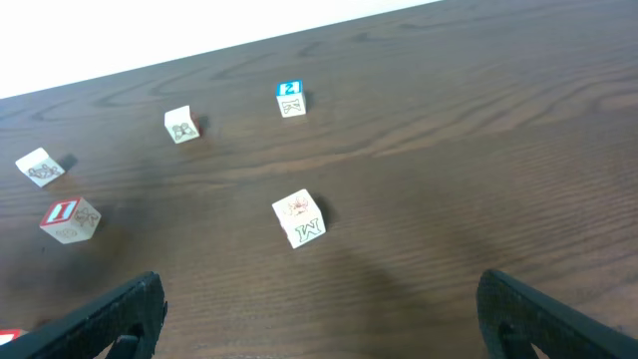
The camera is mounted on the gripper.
Exercise: find the lateral displacement from the fingertips to the white block at (41,169). [centimeters] Roughly is fine.
=> 32 cm to the left.
Exercise: find the lateral displacement from the fingertips to the white cube at (291,99). [centimeters] Roughly is fine.
=> 3 cm to the left.
How far to go forward till I'm level with the white cube at (291,99) (centimeters)? Roughly is fine.
=> 30 cm.
How far is the white block at (41,169) in front of your fingers, counting only the gripper's forward direction (centimeters)? Roughly is fine.
=> 27 cm.
